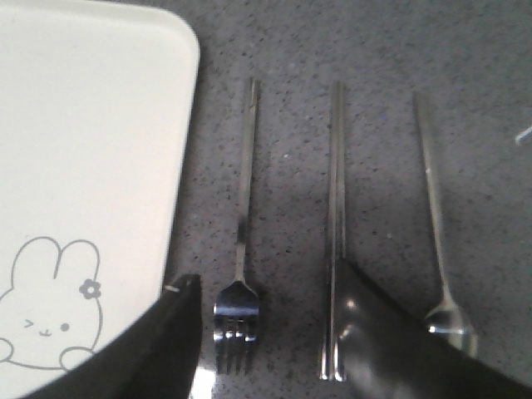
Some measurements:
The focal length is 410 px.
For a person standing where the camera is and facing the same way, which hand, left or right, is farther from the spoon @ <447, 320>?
left
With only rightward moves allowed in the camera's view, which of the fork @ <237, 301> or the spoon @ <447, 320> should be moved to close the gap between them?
the fork
